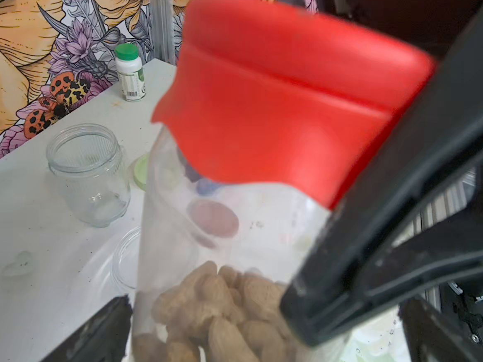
> What is the real-world size of the empty lidless jar at its longest? Measure in m.
Estimated 0.143 meters.
> distance from camera to the empty lidless jar? Measure in m.
Somewhere near 0.332 meters.
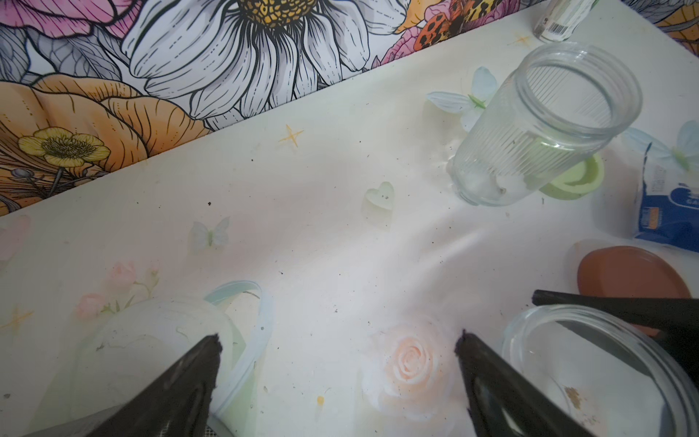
> distance from camera to the brown lid? Measure in m.
Somewhere near 0.234 meters.
